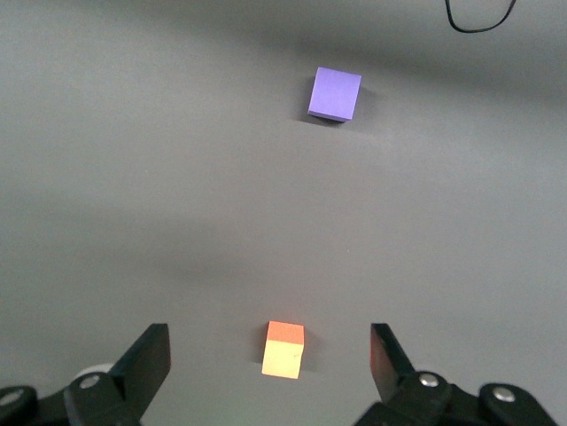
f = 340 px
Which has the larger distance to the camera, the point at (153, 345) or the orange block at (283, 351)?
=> the orange block at (283, 351)
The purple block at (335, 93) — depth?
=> roughly 19.0 inches
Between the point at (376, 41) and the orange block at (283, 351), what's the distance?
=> roughly 19.9 inches
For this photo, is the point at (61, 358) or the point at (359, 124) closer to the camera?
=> the point at (359, 124)
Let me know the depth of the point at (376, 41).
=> roughly 20.4 inches
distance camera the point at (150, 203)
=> roughly 22.5 inches
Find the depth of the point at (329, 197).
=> roughly 22.2 inches
